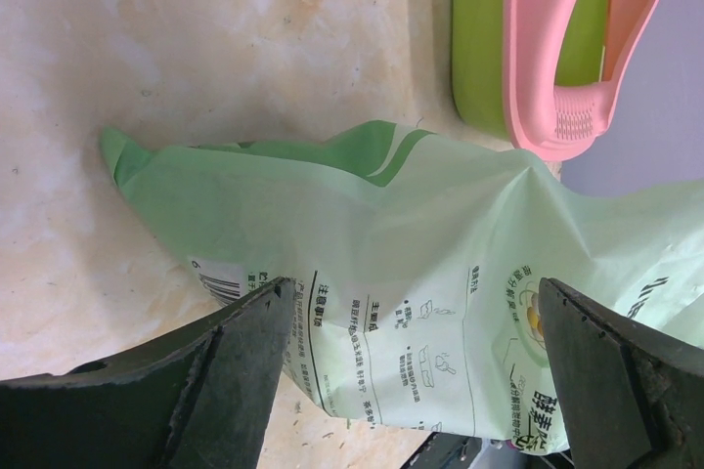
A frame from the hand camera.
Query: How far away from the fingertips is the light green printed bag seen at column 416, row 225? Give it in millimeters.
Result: 28 millimeters, roughly.
